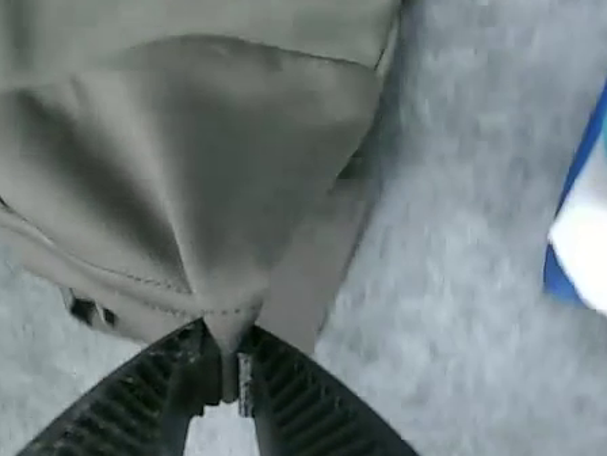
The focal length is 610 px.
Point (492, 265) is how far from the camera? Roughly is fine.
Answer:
roughly 10 in
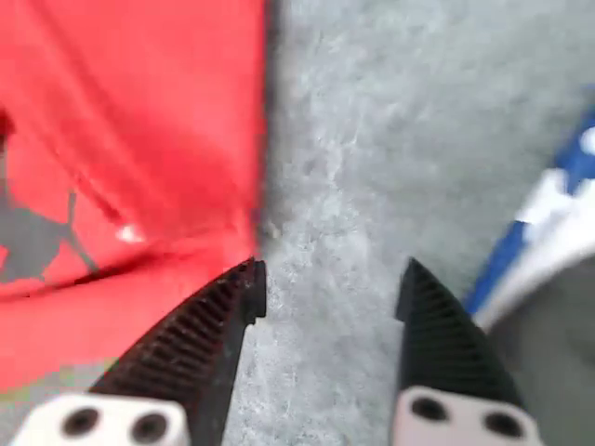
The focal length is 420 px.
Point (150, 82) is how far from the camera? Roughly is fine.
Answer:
roughly 6 in
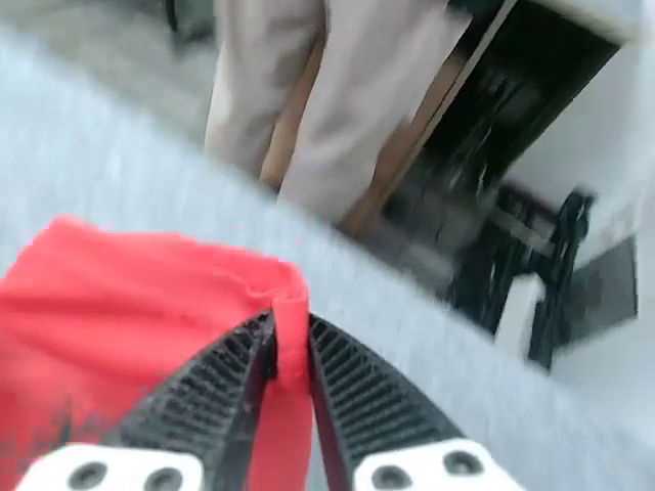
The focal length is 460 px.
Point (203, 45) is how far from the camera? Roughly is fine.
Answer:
roughly 62 in
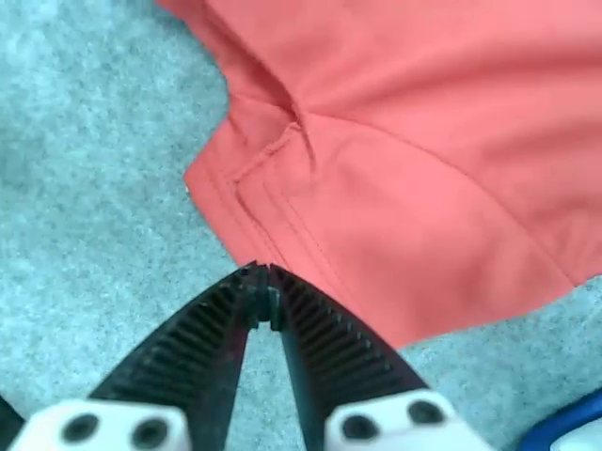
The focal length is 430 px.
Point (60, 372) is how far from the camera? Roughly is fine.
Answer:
roughly 8 in
